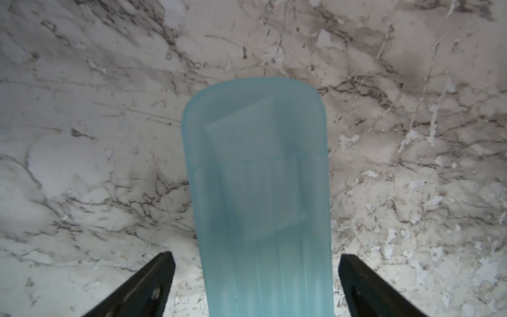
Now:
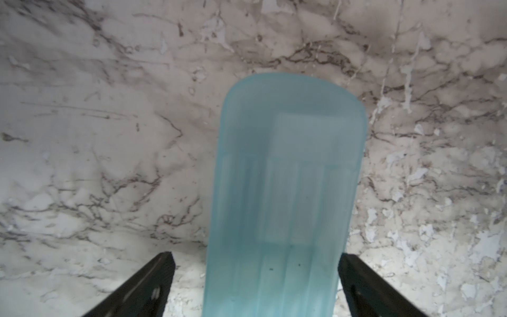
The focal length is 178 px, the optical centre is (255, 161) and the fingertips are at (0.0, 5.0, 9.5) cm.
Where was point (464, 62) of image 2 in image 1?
[482, 107]
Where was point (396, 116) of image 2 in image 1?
[421, 148]
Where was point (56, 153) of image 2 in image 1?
[118, 152]
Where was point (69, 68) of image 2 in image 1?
[141, 76]
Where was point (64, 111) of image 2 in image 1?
[131, 114]
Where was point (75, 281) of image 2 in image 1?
[118, 273]
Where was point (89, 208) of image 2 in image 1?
[141, 205]
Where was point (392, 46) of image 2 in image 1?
[424, 86]
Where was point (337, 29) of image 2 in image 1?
[378, 67]
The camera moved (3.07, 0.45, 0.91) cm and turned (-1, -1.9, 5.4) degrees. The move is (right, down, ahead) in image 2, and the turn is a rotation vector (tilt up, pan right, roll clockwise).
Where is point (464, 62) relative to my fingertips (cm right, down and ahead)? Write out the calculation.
In image 1: (482, 107)
Lens distortion: small
Without the rotation = (482, 107) rotated by (1, 1.9, -5.4) degrees = (493, 79)
Disparity in x = 493 - 464 = 29 px
Pixels from centre = 493 - 255 = 238 px
Depth = (focal length * move right - pixels from centre * move ahead) / disparity = (178 * 3.07 - 238 * 0.91) / 29 = (546.46 - 216.58) / 29 = 329.88 / 29 = 11.4 cm
Right of the camera ~ 13.4 cm
Down from the camera ~ -6.0 cm
From the fingertips = (right, down, depth) - fingertips = (13.4, -6.0, 11.4) - (0.0, 5.0, 9.5) = (13.4, -11.0, 1.9) cm
Between the fingers? no
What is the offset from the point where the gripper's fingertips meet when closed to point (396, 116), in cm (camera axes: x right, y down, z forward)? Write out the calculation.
In image 1: (421, 148)
Lens distortion: small
Without the rotation = (421, 148) rotated by (1, 1.9, -5.4) degrees = (431, 128)
Disparity in x = 431 - 396 = 35 px
Pixels from centre = 431 - 255 = 176 px
Depth = (focal length * move right - pixels from centre * move ahead) / disparity = (178 * 3.07 - 176 * 0.91) / 35 = (546.46 - 160.16) / 35 = 386.3 / 35 = 11.0 cm
Right of the camera ~ 8.7 cm
Down from the camera ~ -2.6 cm
From the fingertips = (right, down, depth) - fingertips = (8.7, -2.6, 11.0) - (0.0, 5.0, 9.5) = (8.7, -7.6, 1.5) cm
Between the fingers? no
